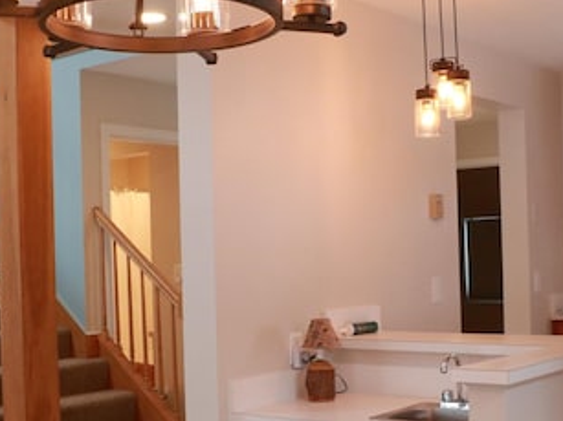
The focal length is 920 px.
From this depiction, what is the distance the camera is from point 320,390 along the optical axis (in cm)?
353

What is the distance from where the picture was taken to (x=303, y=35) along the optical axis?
3.82 meters

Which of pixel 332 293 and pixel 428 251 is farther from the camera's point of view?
pixel 428 251

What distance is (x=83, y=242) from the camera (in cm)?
585

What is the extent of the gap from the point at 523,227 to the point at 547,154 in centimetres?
62

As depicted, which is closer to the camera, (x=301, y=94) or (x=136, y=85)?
(x=301, y=94)

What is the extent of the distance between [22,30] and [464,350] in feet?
7.46

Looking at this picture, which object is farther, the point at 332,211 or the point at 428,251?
the point at 428,251

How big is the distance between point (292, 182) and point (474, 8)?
4.87ft

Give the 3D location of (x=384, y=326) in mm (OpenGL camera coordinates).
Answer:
(476, -541, -4267)

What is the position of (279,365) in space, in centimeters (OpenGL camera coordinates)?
(-1, -61, -360)

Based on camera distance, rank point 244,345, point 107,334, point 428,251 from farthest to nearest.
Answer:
1. point 107,334
2. point 428,251
3. point 244,345

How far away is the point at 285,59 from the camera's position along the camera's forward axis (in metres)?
3.72

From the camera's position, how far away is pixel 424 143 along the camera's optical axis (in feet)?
15.4

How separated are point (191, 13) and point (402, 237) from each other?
272cm

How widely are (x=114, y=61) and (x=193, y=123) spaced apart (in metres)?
2.29

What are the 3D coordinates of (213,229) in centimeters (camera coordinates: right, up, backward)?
(-24, -7, -333)

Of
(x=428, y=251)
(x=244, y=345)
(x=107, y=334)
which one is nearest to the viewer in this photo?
(x=244, y=345)

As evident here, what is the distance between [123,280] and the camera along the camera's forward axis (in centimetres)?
635

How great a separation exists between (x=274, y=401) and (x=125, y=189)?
215 inches

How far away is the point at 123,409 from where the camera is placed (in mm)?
5278

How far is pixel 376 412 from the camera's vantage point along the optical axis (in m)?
3.26

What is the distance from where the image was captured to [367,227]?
13.8ft
